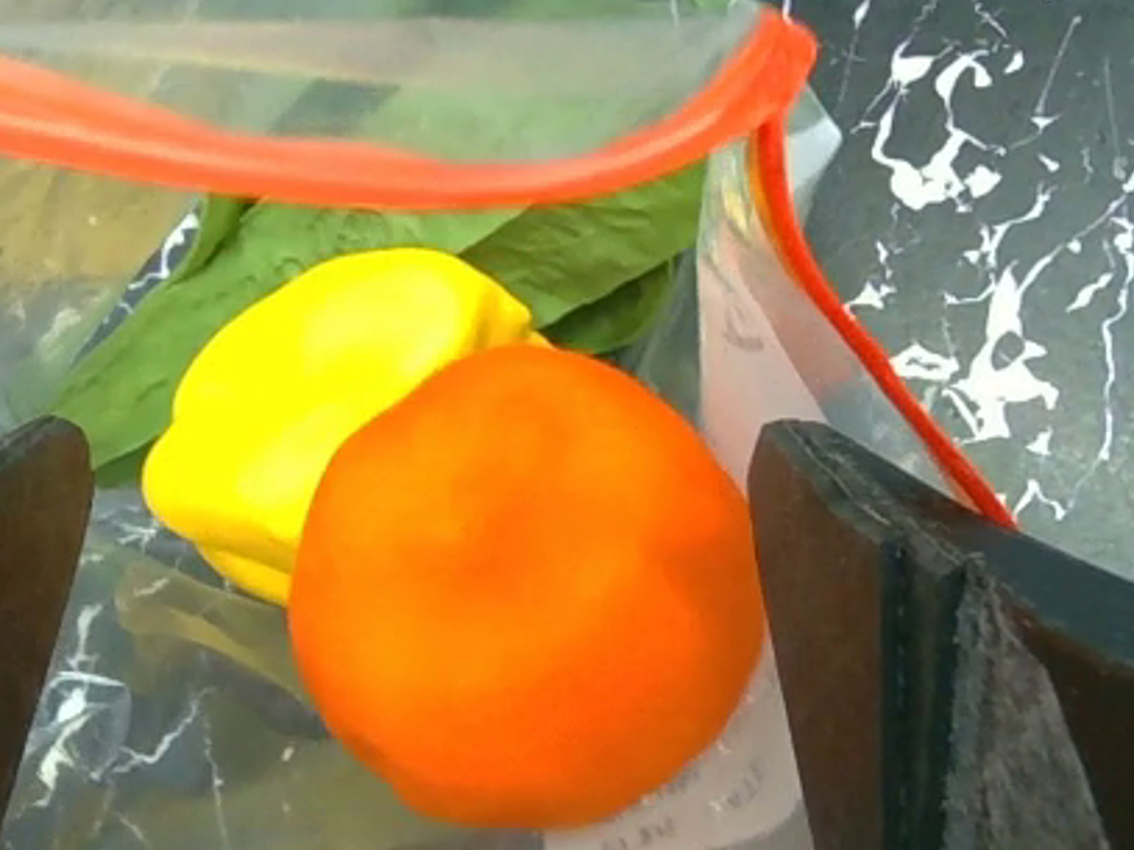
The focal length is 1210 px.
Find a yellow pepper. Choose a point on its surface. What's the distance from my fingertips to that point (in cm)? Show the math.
Where the fingertips would meet: at (416, 444), depth: about 14.9 cm
Yellow pepper: at (388, 313), depth: about 23.3 cm
Forward = object depth - fingertip depth = 23.3 - 14.9 = 8.4 cm
Right of the fingertips: about -1.0 cm
Down from the fingertips: about -1.5 cm
Total distance = sqrt(forward^2 + right^2 + down^2) = sqrt(8.4^2 + (-1.0)^2 + (-1.5)^2) = 8.6 cm
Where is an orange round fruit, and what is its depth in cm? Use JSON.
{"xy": [527, 578], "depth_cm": 16.3}
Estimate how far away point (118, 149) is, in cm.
9.8
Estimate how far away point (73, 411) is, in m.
0.333
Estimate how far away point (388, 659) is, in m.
0.164
